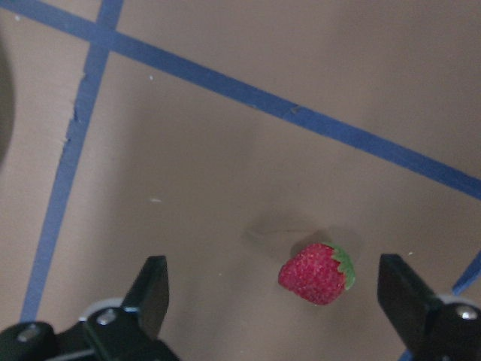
Q1. Estimate how far the strawberry sits to the left or right of the gripper tips. In centimeters, please. Positive means right.
A1. +2.5

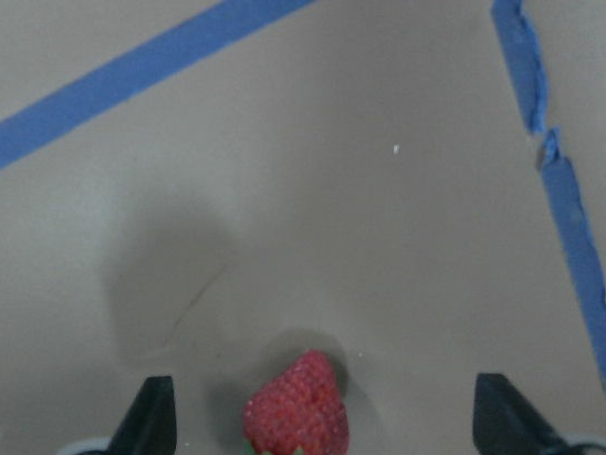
Q2. Estimate how far the strawberry sits to the left or right of the gripper tips. In centimeters, please. Count right as positive.
A2. -0.9

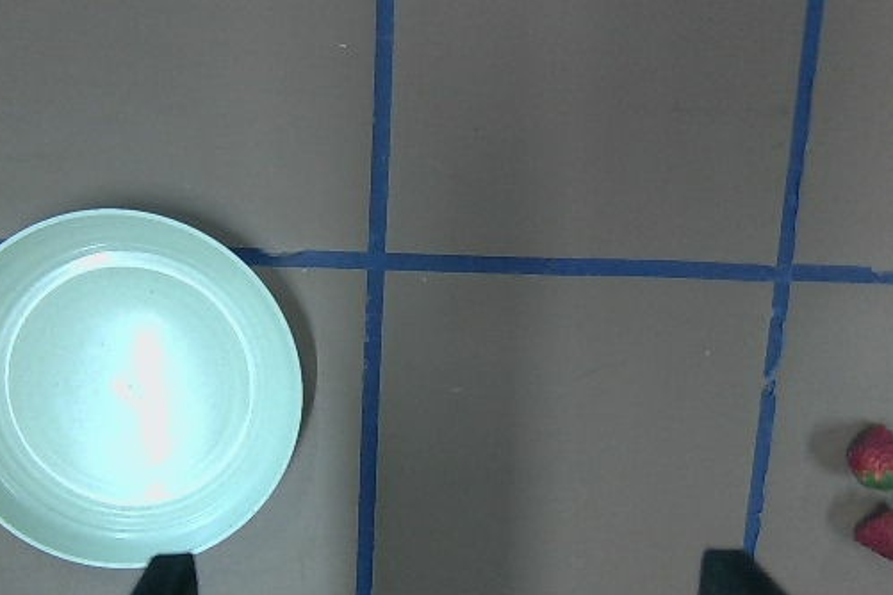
Q3. Estimate how far the strawberry at (877, 458) sits to the left or right of the gripper tips. In centimeters, please. Count right as positive.
A3. +26.6

